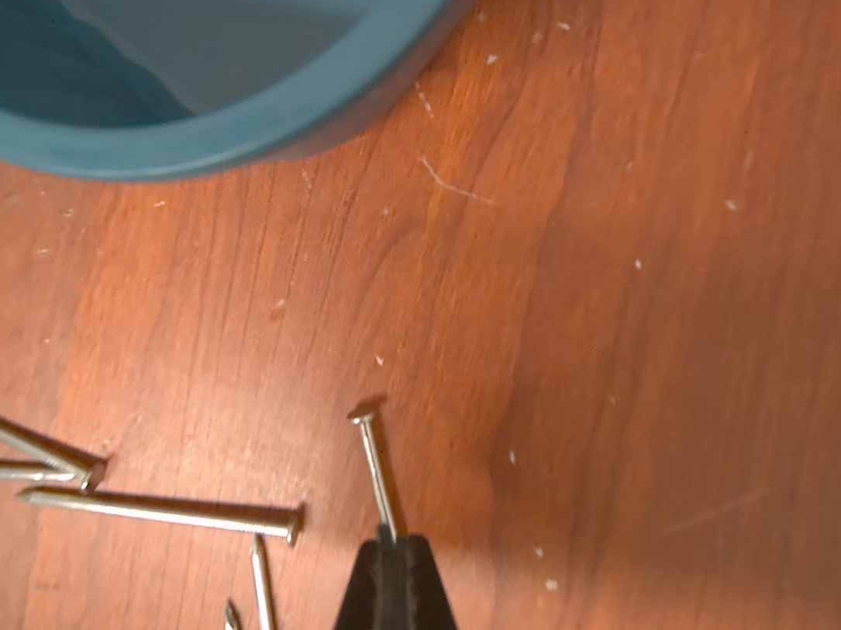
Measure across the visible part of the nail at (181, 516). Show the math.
Actual size ≈ 6.5 cm
Endpoints: (50, 507), (300, 526)
Apparent size = √((300 − 50)² + (526 − 507)²) = 251 px
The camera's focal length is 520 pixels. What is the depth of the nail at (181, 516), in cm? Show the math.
Distance = focal length × actual size ÷ apparent size = 520 × 6.5 ÷ 251 = 13.5 cm
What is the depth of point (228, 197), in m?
0.128
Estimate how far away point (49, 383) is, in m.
0.134
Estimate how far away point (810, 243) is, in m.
0.118
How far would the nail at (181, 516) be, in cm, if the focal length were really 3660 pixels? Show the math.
Distance = focal length × actual size ÷ apparent size = 3660 × 6.5 ÷ 251 = 94.8 cm
